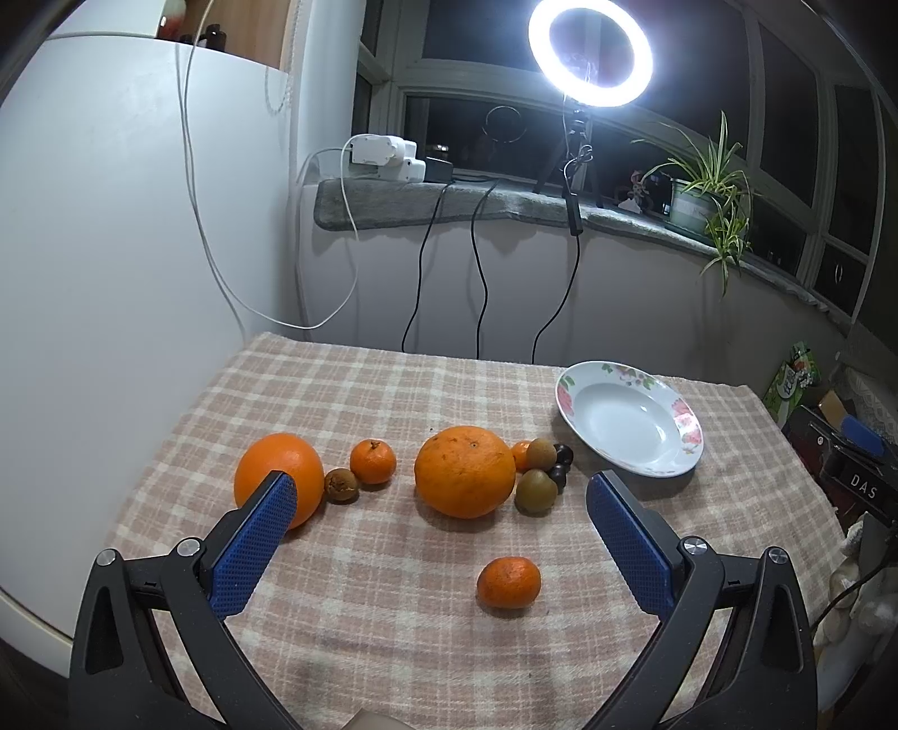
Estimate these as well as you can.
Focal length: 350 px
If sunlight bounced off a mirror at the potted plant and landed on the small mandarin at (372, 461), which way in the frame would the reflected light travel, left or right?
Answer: left
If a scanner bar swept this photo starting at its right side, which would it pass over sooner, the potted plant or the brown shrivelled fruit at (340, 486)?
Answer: the potted plant
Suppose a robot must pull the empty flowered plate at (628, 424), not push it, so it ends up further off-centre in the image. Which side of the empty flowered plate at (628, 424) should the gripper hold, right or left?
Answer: right
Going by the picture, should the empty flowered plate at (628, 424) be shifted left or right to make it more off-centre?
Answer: right
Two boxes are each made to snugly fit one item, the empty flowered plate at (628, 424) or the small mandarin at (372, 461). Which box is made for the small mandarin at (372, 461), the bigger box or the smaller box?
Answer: the smaller box
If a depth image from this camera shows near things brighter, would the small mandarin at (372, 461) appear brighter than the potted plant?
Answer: yes
